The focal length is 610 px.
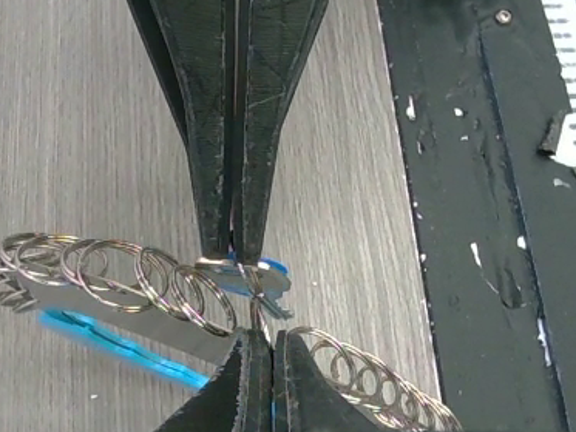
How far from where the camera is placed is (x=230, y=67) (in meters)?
0.12

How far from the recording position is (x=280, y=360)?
0.385 feet

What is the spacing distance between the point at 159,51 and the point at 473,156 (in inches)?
9.47

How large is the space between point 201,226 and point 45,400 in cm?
20.0

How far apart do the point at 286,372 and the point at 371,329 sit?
0.674ft

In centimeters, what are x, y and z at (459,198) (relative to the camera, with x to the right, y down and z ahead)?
(9.5, -0.9, 33.9)

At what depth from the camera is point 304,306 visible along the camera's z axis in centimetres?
31.0

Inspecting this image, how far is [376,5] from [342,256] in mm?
168

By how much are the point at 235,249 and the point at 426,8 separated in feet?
0.99

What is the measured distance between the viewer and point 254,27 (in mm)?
113

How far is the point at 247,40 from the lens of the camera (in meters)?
0.11

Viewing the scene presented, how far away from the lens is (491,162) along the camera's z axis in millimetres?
349

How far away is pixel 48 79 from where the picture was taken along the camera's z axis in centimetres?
35.5

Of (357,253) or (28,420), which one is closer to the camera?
(28,420)

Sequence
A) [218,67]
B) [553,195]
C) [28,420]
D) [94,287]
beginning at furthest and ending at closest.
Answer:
1. [553,195]
2. [28,420]
3. [94,287]
4. [218,67]

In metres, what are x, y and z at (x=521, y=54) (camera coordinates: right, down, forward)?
(0.142, -0.097, 0.377)

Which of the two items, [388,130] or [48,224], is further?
[388,130]

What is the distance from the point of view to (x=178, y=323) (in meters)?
0.14

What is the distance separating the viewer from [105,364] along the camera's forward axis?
0.963 ft

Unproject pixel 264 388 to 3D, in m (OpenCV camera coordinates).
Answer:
(-0.004, 0.030, 0.102)

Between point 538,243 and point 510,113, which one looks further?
point 510,113

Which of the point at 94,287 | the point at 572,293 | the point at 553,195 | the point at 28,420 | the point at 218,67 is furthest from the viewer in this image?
the point at 553,195

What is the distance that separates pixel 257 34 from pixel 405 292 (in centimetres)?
22.6
